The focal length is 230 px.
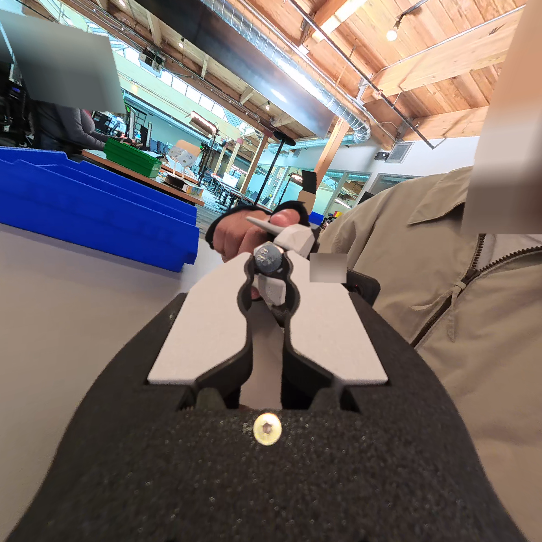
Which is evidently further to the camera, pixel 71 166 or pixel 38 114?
pixel 38 114

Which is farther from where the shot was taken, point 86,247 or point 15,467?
point 86,247

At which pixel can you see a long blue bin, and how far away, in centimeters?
[88, 199], 34.6 centimeters

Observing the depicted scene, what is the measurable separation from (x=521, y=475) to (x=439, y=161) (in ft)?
14.883

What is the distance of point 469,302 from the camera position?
27.8cm

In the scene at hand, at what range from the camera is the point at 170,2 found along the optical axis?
2932 mm

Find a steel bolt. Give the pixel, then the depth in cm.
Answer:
(266, 257), 13.1 cm

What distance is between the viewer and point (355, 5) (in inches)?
93.02

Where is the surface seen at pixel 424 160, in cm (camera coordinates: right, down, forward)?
(254.3, -183.2, 377.0)

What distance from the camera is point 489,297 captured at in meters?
0.266

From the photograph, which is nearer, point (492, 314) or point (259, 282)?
point (259, 282)

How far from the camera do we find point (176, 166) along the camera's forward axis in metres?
2.464

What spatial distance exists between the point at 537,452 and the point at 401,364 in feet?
0.893

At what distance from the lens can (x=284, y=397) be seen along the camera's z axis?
0.268 metres

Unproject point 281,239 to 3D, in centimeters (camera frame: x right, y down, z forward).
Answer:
(0.7, -2.1, 15.3)

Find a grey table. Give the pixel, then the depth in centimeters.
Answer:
(73, 293), 27.6 centimeters

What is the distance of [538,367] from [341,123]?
4674 mm

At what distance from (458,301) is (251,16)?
418.1cm

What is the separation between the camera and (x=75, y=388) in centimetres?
18.5

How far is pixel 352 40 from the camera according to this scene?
124.26 inches
